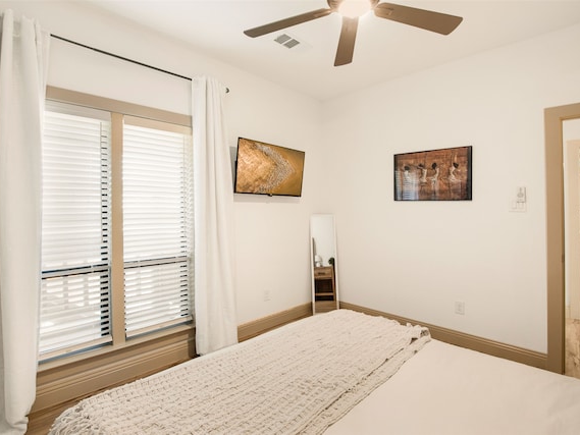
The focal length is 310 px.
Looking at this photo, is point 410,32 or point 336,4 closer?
point 336,4

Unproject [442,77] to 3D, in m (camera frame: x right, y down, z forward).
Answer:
(1.49, -1.37, 3.01)

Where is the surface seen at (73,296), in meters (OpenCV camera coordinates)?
(-1.52, 0.56, 2.14)

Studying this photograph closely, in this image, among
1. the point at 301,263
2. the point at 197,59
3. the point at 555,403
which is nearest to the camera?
the point at 555,403

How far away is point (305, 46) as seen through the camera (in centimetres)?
262

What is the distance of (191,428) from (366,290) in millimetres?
2855

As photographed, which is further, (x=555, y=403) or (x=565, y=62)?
(x=565, y=62)

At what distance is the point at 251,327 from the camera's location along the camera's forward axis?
3182mm

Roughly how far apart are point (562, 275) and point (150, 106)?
3536mm

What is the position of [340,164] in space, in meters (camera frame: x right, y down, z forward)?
(0.64, -0.66, 3.84)

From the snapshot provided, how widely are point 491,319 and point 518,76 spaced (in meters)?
2.11

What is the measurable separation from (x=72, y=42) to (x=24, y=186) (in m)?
1.02

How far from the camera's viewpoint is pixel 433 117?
3.08 meters

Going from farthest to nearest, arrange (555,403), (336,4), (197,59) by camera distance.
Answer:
(197,59) → (336,4) → (555,403)

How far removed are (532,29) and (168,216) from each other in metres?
3.28

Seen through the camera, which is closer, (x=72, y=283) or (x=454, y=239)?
(x=72, y=283)

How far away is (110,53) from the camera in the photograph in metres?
2.23

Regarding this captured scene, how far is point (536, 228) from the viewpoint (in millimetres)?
2528

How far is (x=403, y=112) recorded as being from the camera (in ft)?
10.8

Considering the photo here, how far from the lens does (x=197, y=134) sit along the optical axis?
8.69 ft

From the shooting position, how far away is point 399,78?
3300 mm

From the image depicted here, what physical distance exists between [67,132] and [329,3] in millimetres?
1897

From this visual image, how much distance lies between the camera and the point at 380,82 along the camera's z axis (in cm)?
342
